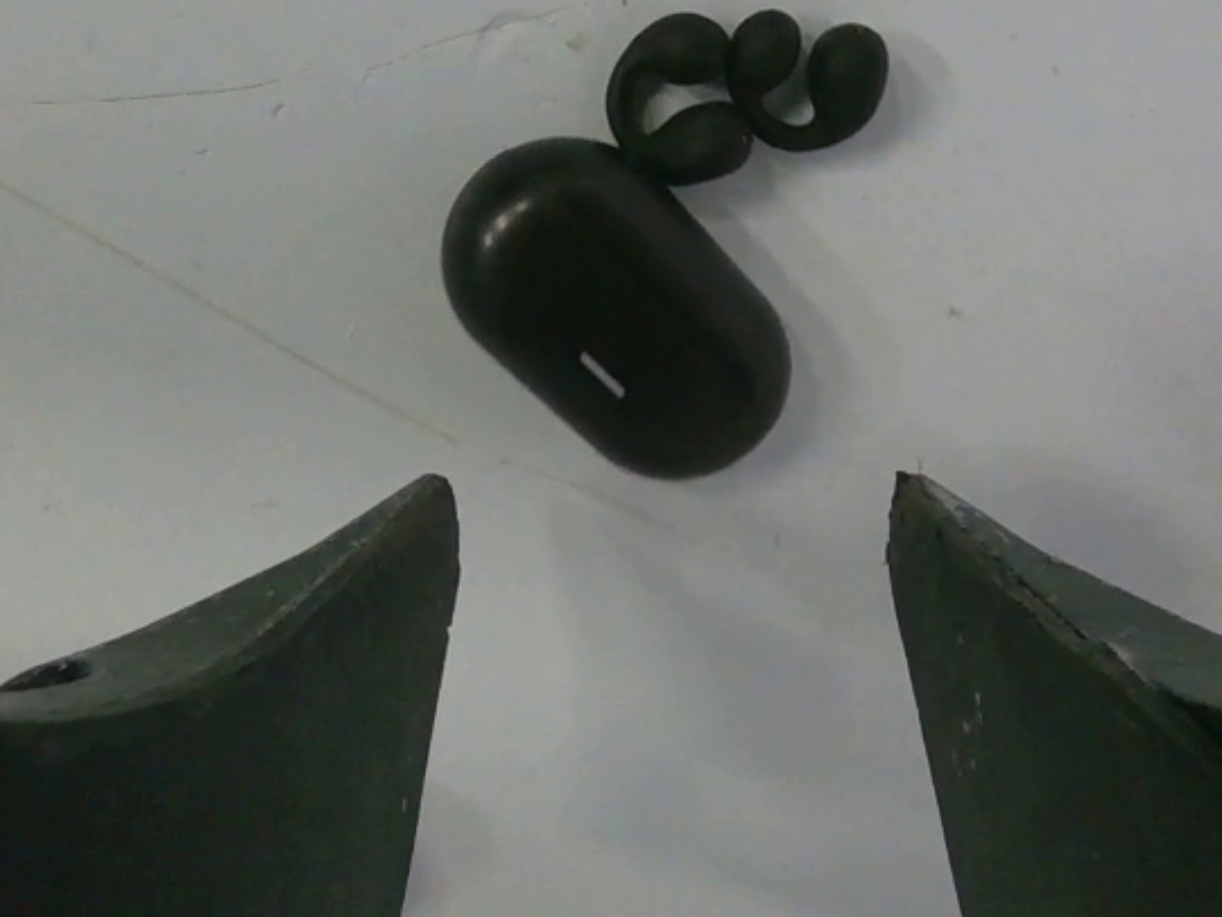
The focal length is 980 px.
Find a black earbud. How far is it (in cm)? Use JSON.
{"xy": [847, 64], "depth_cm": 15.9}
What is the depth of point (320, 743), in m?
0.090
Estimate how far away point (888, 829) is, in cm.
24.6
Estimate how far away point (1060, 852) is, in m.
0.082
